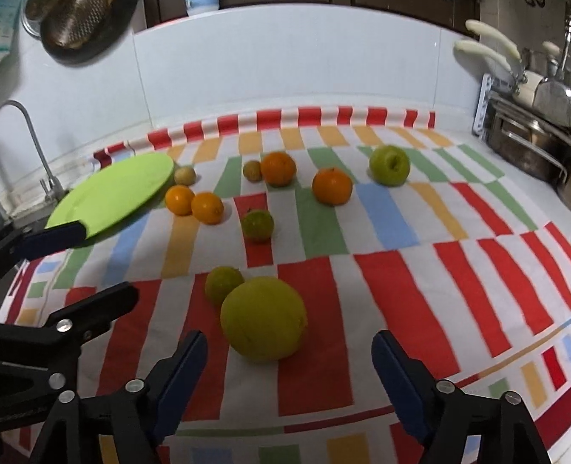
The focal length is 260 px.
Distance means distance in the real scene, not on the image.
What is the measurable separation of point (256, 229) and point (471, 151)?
16.17 inches

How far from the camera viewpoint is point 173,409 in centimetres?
6.5

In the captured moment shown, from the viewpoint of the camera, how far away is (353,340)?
0.155m

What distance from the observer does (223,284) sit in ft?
0.565

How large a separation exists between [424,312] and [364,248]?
7.7cm

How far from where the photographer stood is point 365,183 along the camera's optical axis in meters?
0.300

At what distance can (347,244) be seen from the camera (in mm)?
223

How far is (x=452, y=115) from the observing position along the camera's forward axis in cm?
47.1

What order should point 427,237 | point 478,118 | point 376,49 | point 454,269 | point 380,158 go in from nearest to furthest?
point 454,269 < point 427,237 < point 380,158 < point 376,49 < point 478,118

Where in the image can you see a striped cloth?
[392, 291]

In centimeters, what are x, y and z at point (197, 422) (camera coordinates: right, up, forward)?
(-5.3, -10.9, 11.7)

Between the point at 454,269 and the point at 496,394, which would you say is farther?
the point at 454,269

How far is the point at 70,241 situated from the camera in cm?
13.8

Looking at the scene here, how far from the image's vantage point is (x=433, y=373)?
12.9 cm

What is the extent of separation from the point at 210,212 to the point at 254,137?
24.8cm

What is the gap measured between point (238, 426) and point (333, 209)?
21.0cm

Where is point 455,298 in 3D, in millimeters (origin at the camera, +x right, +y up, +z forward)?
(135, -49, 171)

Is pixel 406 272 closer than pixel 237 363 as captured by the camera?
No
